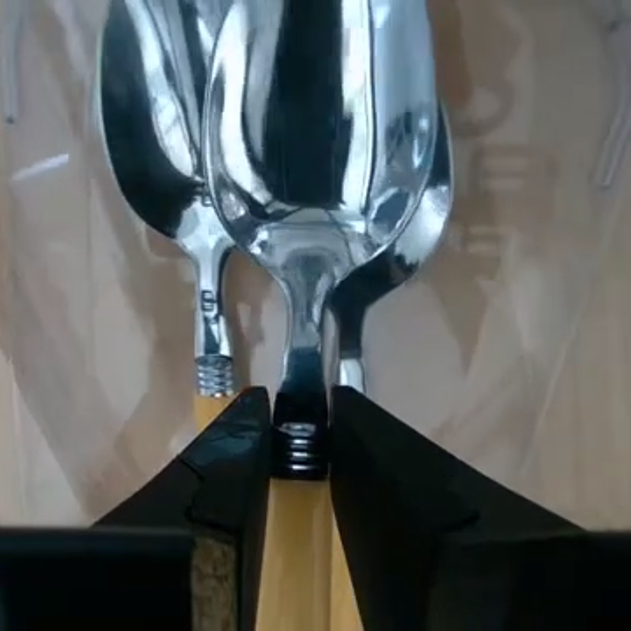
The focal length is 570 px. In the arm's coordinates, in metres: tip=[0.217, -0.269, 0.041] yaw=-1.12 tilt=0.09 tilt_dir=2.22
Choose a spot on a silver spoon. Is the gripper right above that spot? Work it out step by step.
Silver spoon: at (156, 42)
Where the gripper would land: (293, 419)
Error right in the image ≈ -0.030 m
Error up in the image ≈ 0.069 m
Image right, in the arm's axes = (cos(yaw), sin(yaw)) = (cos(-1.12), sin(-1.12)) = (0.436, -0.900)
Image up, in the arm's axes = (-sin(yaw), cos(yaw)) = (0.900, 0.436)
Move = error right × image right + error up × image up = -0.030 × (0.436, -0.900) + 0.069 × (0.900, 0.436) = (0.049, 0.057) m
Goal = tip + move = (0.217, -0.269) + (0.049, 0.057) = (0.266, -0.212) m
Distance to move = √(0.049² + 0.057²) = 0.075 m
Lined up (within 0.02 m)? 0.075 ≥ 0.02, so no
